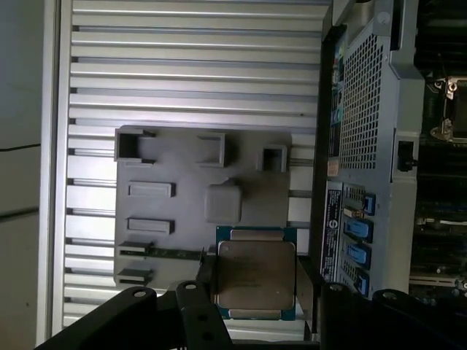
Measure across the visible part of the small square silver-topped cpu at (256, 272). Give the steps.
Physical span ≈ 3.8 cm
Edges: (256, 240), (256, 309)
Span in pixels = 309 - 240 = 69 px
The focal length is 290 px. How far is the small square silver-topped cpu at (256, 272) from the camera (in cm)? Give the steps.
Depth = focal length × physical span / span in pixels = 290 × 3.8 / 69 = 16.0 cm
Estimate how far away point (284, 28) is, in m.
0.355
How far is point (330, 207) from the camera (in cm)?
34.2
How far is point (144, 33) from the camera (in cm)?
36.5
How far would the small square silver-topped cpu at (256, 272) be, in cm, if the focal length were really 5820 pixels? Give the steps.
Depth = focal length × physical span / span in pixels = 5820 × 3.8 / 69 = 320.5 cm
